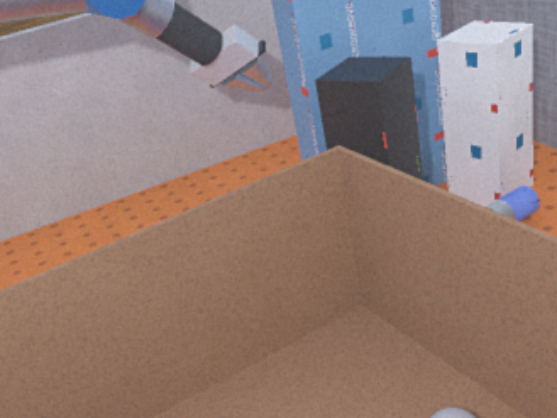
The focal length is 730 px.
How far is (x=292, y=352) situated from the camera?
2.180 feet

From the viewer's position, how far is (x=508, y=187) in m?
0.826

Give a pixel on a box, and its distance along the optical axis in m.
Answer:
(488, 109), 0.781 m

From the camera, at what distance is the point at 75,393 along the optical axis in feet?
1.891

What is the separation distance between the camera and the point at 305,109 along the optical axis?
821 mm

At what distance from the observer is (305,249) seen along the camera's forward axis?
25.63 inches
